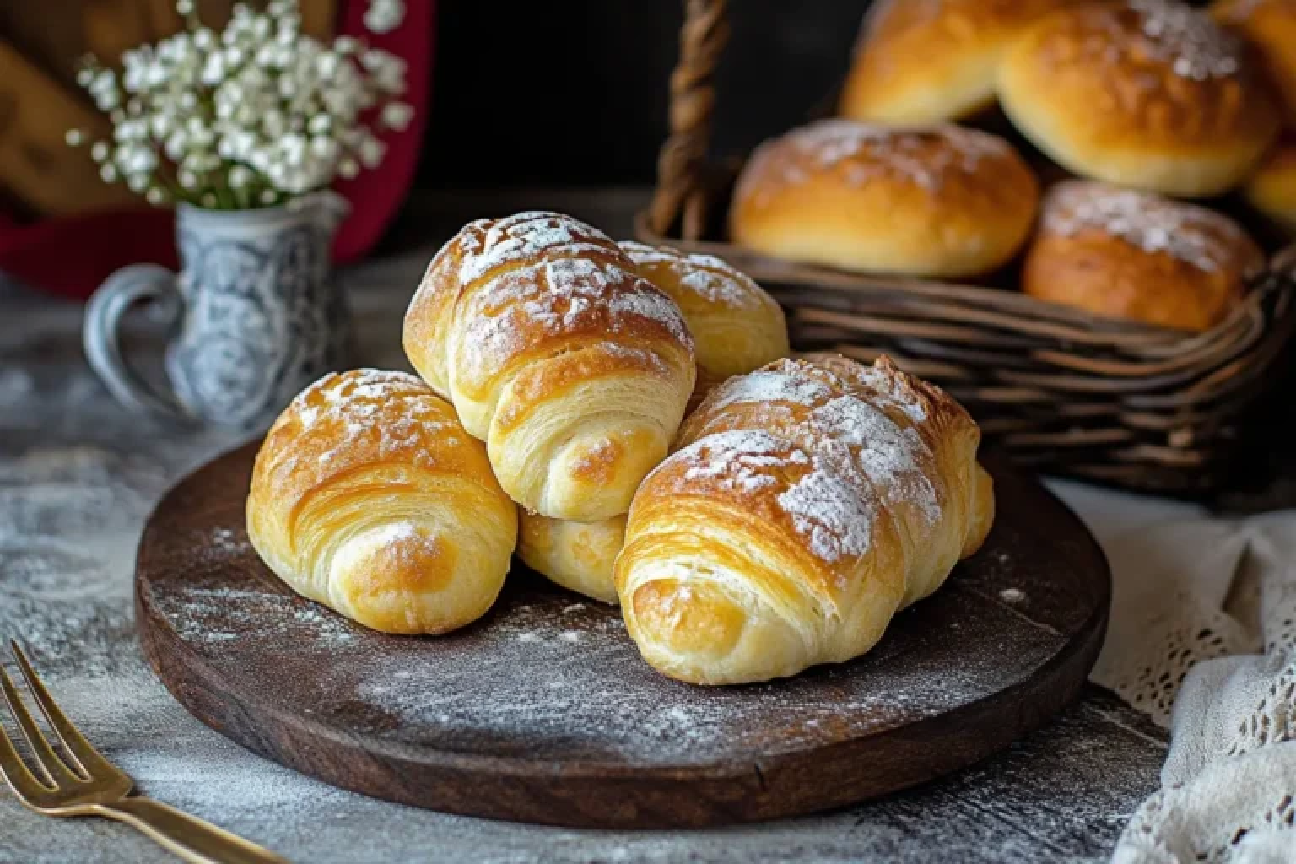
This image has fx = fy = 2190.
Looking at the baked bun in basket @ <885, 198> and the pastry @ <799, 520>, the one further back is the baked bun in basket.
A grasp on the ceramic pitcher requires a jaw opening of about 12 cm.
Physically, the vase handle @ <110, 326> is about 6 cm in length.
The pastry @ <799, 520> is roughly 8 cm across.
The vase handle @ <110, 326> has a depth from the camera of 88 cm.
